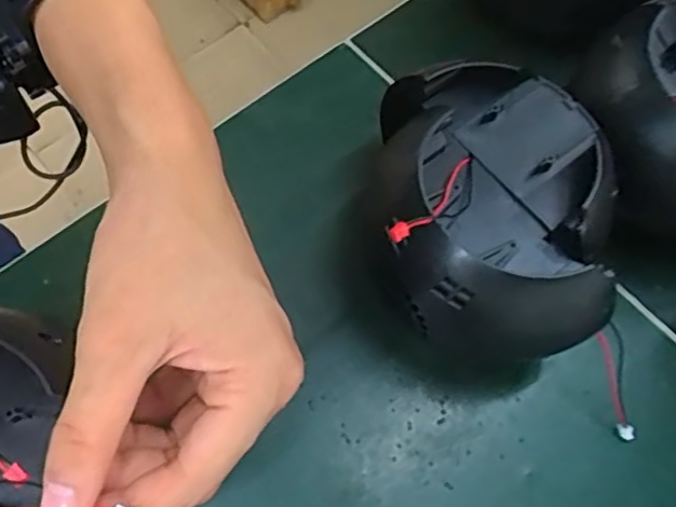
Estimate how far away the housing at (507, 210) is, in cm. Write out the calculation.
Opposite edges: (484, 61), (484, 359)
Physical size ≈ 14.7 cm
Apparent size = 359 - 61 = 298 px
Focal length ≈ 670 px
Depth = focal length · physical size / apparent size = 670 · 14.7 / 298 = 33.1 cm
